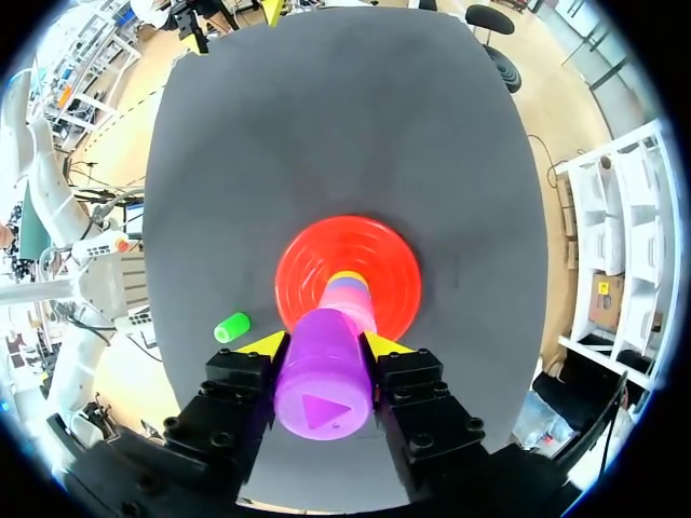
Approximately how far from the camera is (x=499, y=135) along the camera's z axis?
238 millimetres

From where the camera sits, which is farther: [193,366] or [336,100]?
[193,366]

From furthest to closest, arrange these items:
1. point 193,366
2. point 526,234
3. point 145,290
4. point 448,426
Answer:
1. point 145,290
2. point 193,366
3. point 526,234
4. point 448,426

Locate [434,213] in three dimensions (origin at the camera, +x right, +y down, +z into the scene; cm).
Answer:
(12.4, -4.8, 25.6)

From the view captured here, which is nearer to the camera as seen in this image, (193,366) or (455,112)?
(455,112)

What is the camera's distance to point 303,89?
273 millimetres

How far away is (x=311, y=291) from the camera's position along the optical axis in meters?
0.250

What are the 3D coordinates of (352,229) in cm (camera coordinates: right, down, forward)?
(2.2, -2.5, 24.8)

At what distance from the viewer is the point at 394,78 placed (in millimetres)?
256

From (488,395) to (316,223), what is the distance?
369 millimetres

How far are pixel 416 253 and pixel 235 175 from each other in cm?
25.9

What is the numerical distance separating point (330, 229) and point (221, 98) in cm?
30.3

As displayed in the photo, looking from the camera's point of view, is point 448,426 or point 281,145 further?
point 281,145

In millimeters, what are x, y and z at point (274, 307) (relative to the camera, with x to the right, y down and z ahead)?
(-74, 70, 280)

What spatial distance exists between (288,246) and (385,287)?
0.118 m

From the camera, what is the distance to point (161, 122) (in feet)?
1.009

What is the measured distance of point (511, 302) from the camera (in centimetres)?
24.2

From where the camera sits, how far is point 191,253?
29.6 cm

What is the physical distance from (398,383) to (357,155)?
257 mm

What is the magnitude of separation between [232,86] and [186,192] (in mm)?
199

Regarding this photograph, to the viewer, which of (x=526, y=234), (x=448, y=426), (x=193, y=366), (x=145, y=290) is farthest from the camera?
(x=145, y=290)

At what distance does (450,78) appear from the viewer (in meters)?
0.244

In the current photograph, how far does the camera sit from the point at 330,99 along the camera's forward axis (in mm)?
268
